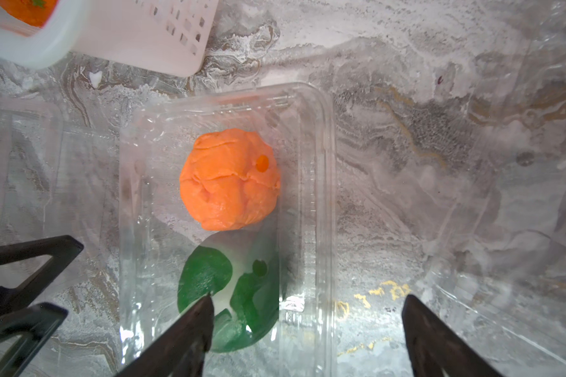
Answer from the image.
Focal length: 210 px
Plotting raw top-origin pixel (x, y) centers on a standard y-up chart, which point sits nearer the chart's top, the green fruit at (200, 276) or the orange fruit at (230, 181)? The green fruit.
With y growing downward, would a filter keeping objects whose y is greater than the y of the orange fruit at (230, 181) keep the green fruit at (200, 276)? Yes.
